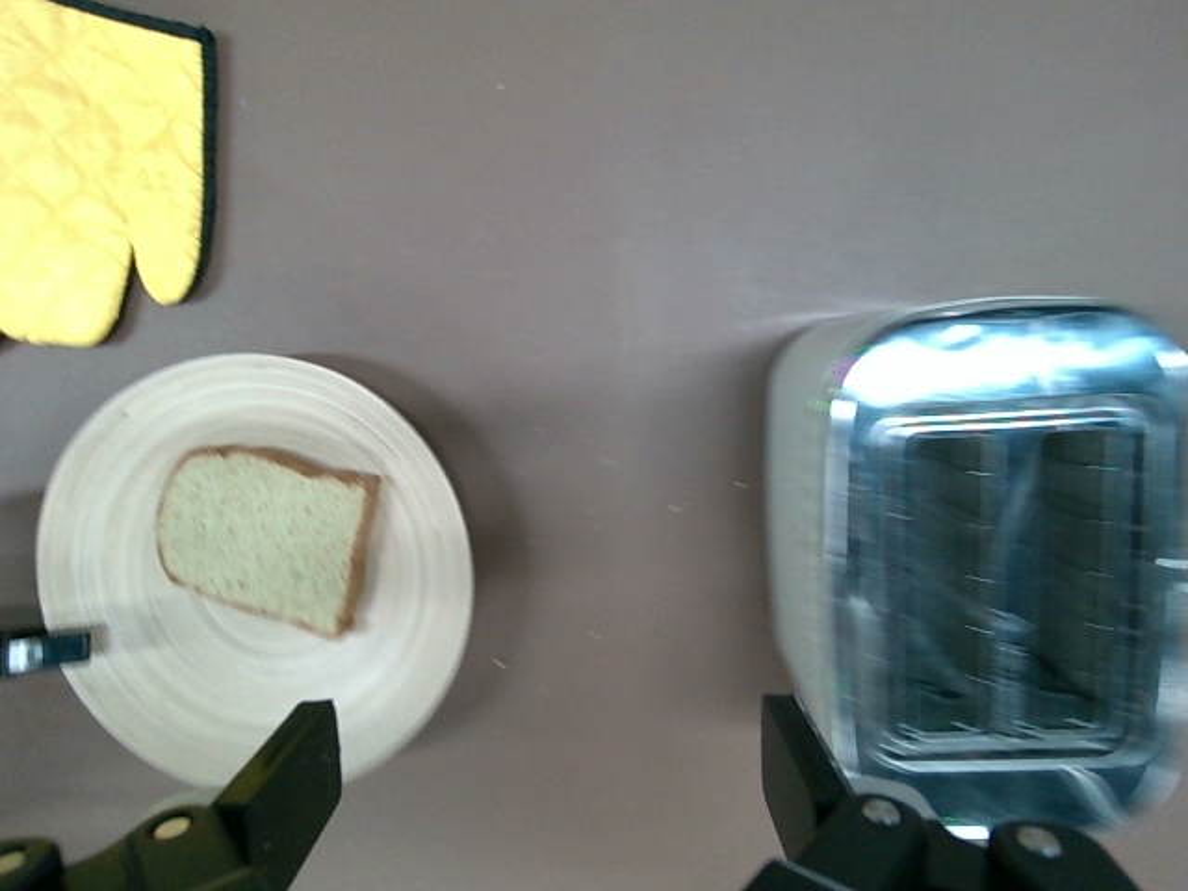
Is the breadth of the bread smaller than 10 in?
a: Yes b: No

a

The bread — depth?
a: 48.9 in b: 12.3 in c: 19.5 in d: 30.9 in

c

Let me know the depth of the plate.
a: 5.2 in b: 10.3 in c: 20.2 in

c

